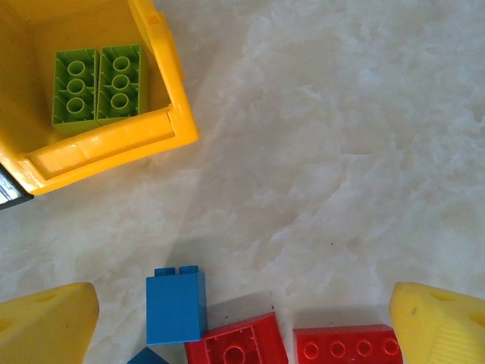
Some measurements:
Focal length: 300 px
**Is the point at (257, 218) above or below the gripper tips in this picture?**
above

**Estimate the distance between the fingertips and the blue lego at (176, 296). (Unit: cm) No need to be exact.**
10 cm

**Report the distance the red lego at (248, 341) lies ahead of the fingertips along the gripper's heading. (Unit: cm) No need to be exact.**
5 cm

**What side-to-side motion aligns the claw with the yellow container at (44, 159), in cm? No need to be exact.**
13 cm to the left

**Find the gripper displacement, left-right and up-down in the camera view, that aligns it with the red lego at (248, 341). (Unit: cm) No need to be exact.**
0 cm to the right, 9 cm down

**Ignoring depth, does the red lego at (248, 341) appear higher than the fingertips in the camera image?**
no

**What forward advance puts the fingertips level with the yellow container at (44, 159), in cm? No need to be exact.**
11 cm

